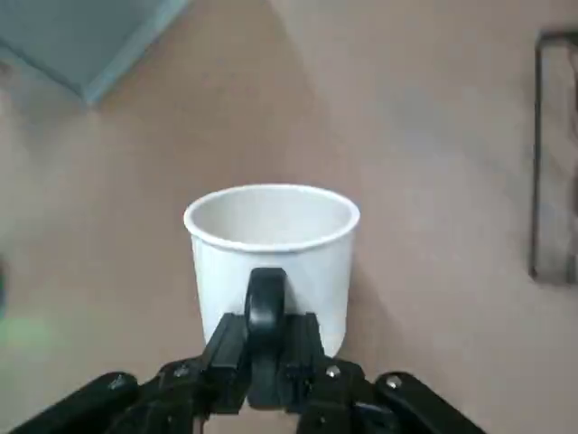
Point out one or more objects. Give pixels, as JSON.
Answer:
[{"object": "white cup", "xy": [272, 254]}]

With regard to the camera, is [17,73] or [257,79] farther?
[17,73]

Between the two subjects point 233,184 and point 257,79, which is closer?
point 233,184

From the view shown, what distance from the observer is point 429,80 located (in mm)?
360

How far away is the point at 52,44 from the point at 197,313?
415mm

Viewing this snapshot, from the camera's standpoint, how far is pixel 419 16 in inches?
15.07

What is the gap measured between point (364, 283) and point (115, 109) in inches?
17.85

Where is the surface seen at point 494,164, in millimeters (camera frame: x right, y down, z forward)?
(185, -52, 317)

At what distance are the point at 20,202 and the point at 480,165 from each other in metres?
0.657

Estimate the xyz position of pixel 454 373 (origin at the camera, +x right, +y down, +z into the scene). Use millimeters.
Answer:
(135, 127, 286)

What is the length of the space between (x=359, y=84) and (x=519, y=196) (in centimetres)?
19.9

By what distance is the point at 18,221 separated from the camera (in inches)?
21.53

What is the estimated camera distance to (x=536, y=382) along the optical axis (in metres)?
0.266

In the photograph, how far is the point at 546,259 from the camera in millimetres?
282

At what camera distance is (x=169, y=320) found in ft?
1.313

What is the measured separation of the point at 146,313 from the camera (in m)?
0.414

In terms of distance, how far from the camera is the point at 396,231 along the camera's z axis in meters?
0.333

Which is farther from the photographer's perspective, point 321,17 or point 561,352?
point 321,17
